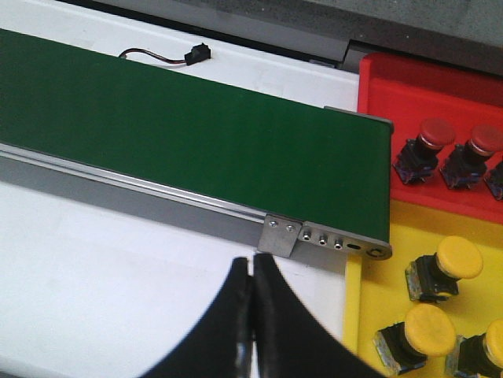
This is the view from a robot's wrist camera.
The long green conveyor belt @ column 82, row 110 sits 392 mm from the camera.
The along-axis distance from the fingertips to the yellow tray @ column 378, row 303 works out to 210 mm.
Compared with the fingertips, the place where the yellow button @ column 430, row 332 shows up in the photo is lower.
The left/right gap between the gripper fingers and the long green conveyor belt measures 169 mm to the left.
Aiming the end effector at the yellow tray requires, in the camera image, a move down.
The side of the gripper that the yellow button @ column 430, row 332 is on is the right.
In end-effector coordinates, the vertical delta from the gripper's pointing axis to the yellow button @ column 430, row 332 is 138 mm down.
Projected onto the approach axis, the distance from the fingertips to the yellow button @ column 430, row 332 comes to 132 mm.
